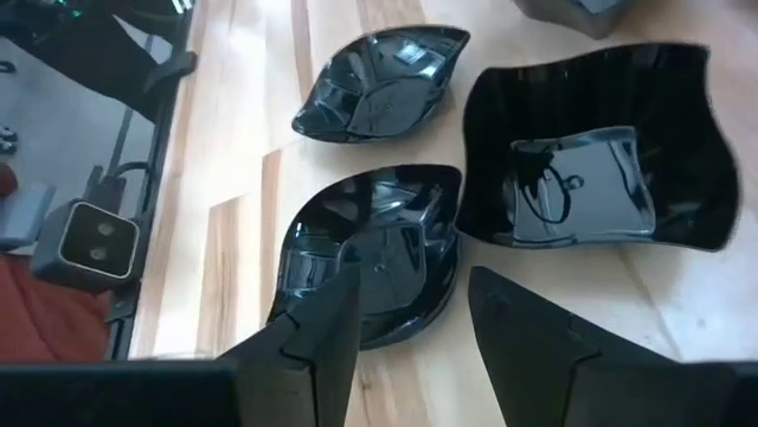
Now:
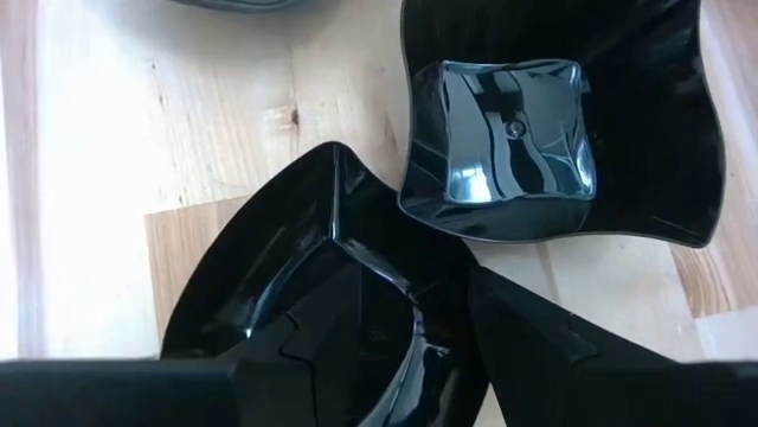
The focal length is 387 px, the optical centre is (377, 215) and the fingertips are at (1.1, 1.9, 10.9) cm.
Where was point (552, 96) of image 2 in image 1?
[609, 153]
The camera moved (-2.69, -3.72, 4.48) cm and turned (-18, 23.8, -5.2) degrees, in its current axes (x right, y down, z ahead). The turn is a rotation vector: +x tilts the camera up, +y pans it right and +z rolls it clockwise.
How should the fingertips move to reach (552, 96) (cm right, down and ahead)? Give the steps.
Match in image 1: (609, 153)
Lens distortion: small
Corrected for the turn = (609, 153) rotated by (18, -23.8, 5.2) degrees = (445, 50)
Shift in x = 445 - 552 = -107 px
Pixels from centre = 445 - 377 = 68 px
Depth = (focal length * move right - pixels from centre * move ahead) / shift = (387 * (-2.69) - 68 * 4.48) / (-107) = (-1041.03 - 304.64) / (-107) = -1345.67 / (-107) = 12.6 cm
Right of the camera = (x - centre x) * depth / focal length = (552 - 377) * 12.6 / 387 = 5.7 cm
Down from the camera = (y - centre y) * depth / focal length = (96 - 215) * 12.6 / 387 = -3.9 cm
From the fingertips = (right, down, depth) - fingertips = (5.7, -3.9, 12.6) - (1.1, 1.9, 10.9) = (4.6, -5.8, 1.7) cm
Between the fingers? no
